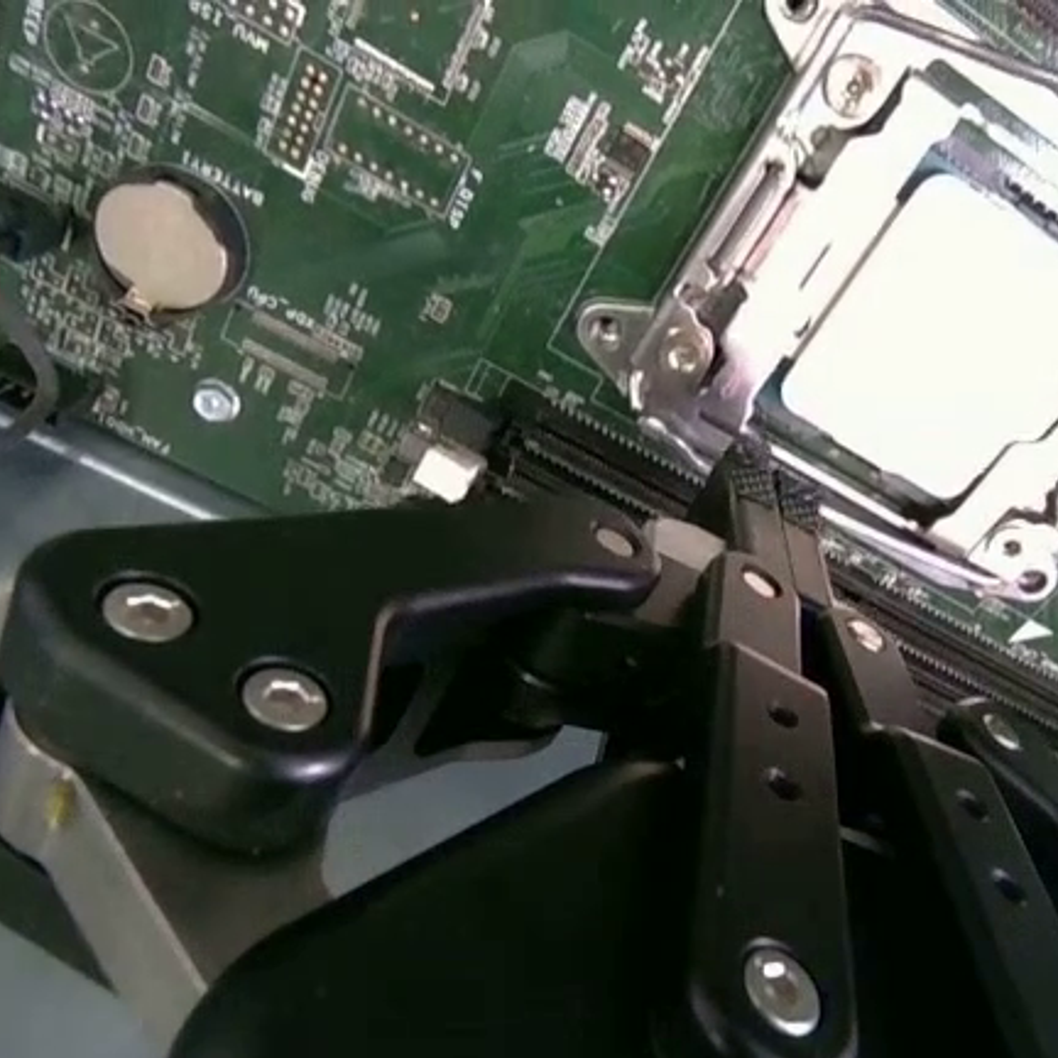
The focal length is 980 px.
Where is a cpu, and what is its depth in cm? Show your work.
Position in the image: (953, 346)
Endpoints: (875, 461), (1037, 231)
Size in the image = sqrt((1037 - 875)^2 + (461 - 231)^2) = 281 px
Real size: about 4.3 cm
Distance = focal length * real size / size in the image = 980 * 4.3 / 281 = 15.0 cm
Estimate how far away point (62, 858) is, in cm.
7.3
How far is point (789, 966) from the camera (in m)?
0.065
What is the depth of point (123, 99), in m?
0.143
